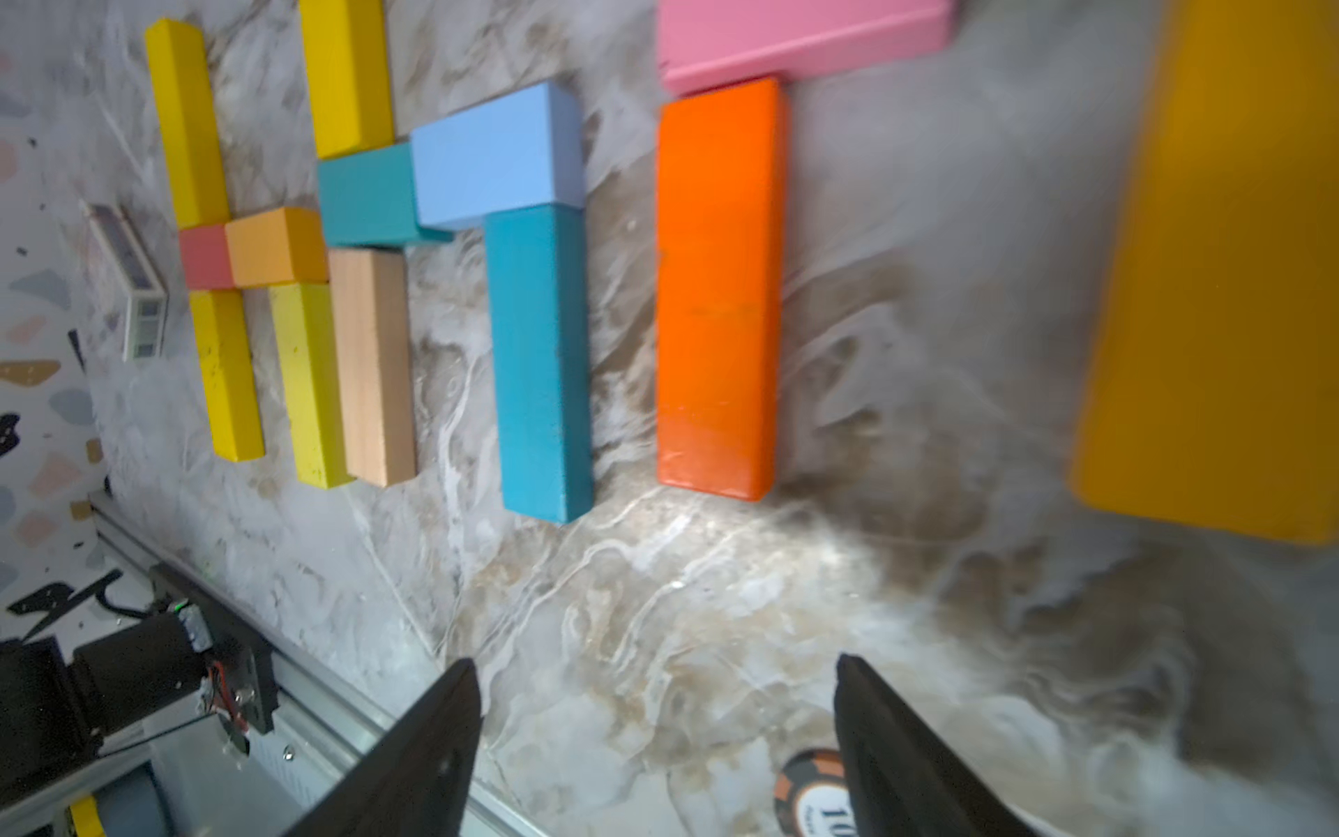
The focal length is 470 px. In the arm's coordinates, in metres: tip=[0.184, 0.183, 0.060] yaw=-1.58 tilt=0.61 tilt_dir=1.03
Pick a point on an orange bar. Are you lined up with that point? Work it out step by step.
Orange bar: at (722, 132)
Going straight down, the gripper lands at: (748, 578)
Offset right in the picture ≈ -0.004 m
Offset up in the picture ≈ 0.107 m
Picture right, in the arm's axes = (cos(yaw), sin(yaw)) = (cos(-1.58), sin(-1.58)) = (-0.009, -1.000)
Picture up, in the arm's axes = (-sin(yaw), cos(yaw)) = (1.000, -0.009)
Move = offset right · picture right + offset up · picture up = -0.004 · (-0.009, -1.000) + 0.107 · (1.000, -0.009) = (0.107, 0.003) m
Target = tip + move = (0.184, 0.183) + (0.107, 0.003) = (0.291, 0.186) m
Length of the move = √(0.107² + 0.003²) = 0.107 m
Lined up (within 0.02 m)? 0.107 ≥ 0.02, so no
